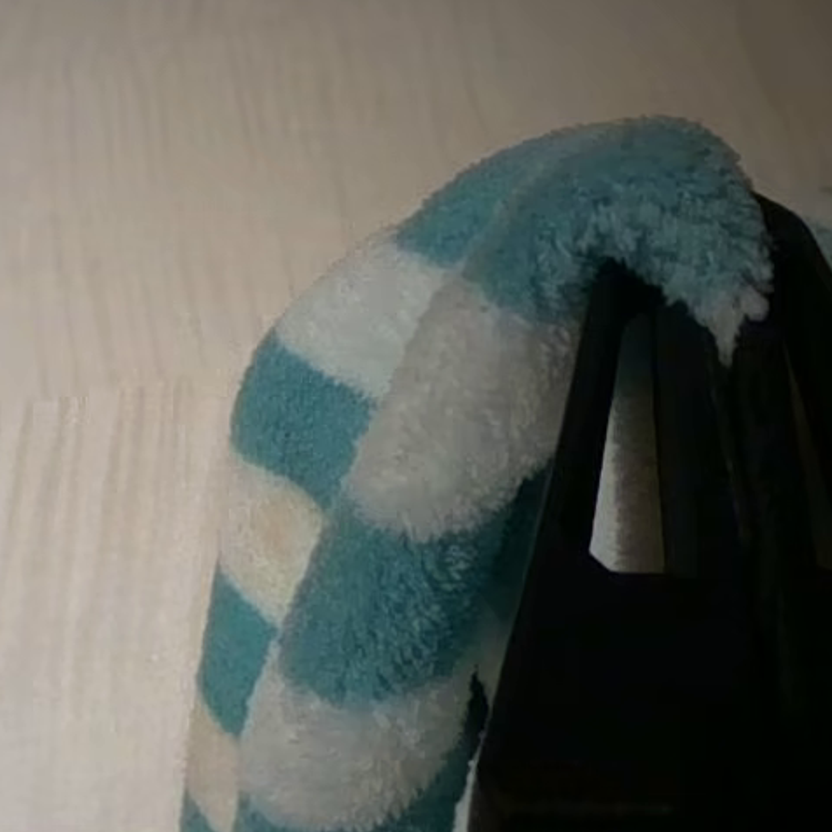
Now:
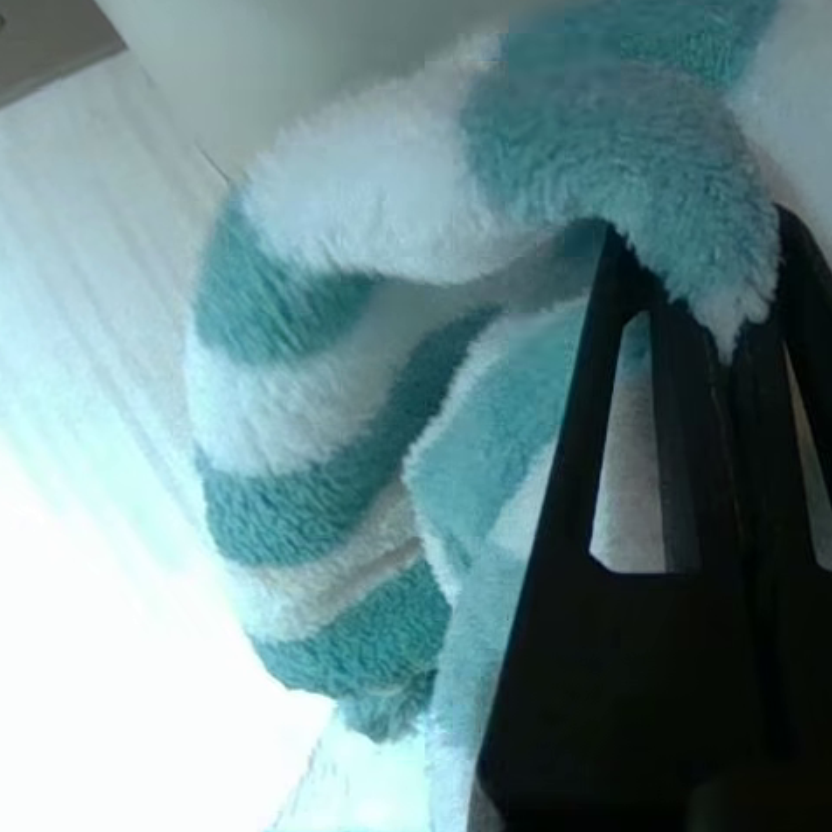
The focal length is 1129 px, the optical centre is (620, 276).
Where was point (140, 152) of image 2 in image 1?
out of view
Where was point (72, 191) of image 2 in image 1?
out of view
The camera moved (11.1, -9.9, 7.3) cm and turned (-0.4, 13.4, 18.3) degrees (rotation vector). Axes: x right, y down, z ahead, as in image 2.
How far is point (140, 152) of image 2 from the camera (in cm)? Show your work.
Match in image 1: out of view, so can't triangulate
Depth ≈ 33.0 cm
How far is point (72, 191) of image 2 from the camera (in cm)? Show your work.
Match in image 1: out of view, so can't triangulate
Depth ≈ 32.6 cm
